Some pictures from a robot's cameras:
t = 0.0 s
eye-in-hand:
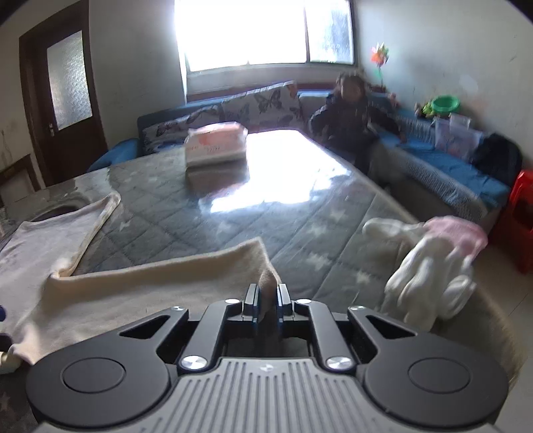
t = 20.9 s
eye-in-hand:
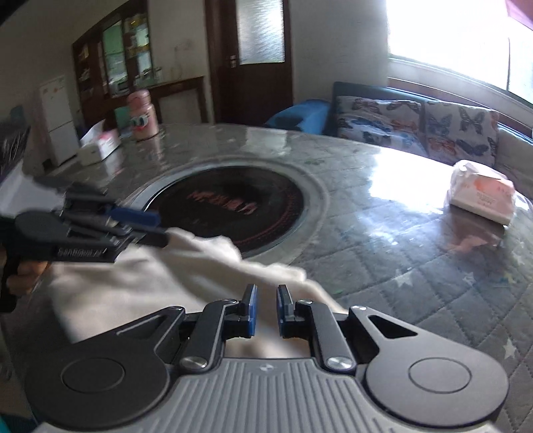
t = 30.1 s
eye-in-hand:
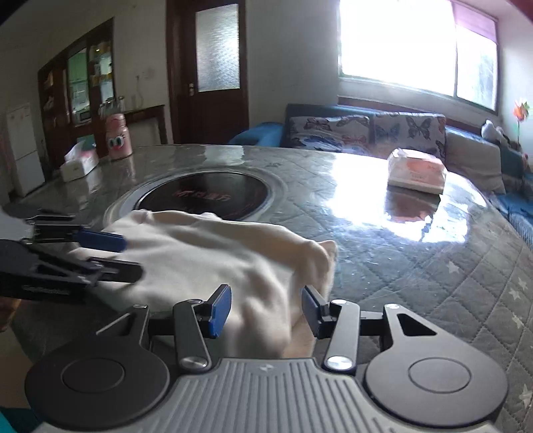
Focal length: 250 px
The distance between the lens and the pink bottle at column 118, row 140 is 66.0 centimeters.
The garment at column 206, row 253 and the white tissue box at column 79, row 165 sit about 60.9 centimeters from each other.
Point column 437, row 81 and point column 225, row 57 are 236.5 centimeters apart.
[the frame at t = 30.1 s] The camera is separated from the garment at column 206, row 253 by 24.2 centimeters.
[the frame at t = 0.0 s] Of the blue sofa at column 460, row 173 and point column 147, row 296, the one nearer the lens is point column 147, row 296.
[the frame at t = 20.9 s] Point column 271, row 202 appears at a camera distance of 33.2 centimeters.
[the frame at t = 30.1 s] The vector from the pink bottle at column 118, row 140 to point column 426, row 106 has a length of 276.0 centimeters.
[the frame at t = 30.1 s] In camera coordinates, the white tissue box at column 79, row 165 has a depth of 54.7 centimeters.
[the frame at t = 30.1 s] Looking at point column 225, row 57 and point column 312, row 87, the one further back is point column 225, row 57.
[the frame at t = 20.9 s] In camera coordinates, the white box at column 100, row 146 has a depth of 52.5 centimeters.
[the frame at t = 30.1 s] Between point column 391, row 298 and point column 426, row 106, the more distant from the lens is point column 426, row 106.
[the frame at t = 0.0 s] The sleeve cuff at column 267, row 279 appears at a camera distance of 15.8 centimeters.
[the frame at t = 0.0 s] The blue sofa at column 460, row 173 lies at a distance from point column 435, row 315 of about 151.3 centimeters.
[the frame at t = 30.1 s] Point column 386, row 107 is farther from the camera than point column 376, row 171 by 137.3 centimeters.
